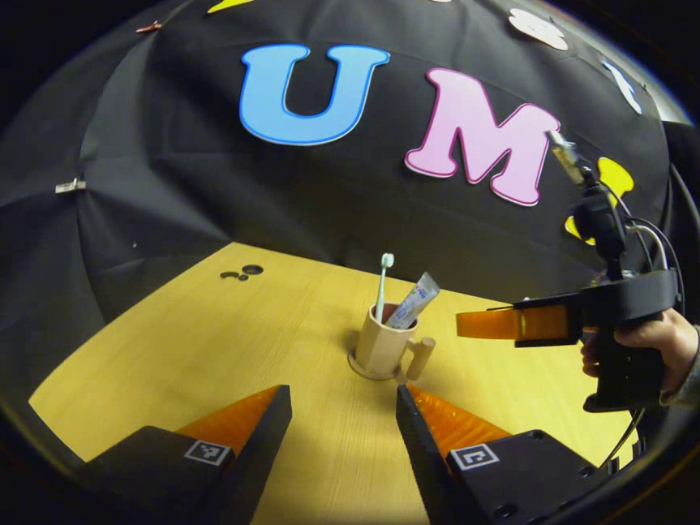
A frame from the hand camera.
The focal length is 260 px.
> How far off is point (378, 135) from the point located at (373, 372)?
517 mm.
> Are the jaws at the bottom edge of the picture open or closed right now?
They are open
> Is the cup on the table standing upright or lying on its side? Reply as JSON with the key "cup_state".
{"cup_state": "upright"}
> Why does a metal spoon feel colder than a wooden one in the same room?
Metal conducts heat away from your hand faster than wood does.
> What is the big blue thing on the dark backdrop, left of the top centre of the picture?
A letter U
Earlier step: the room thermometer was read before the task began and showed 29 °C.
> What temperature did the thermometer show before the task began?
The thermometer showed 29 °C.
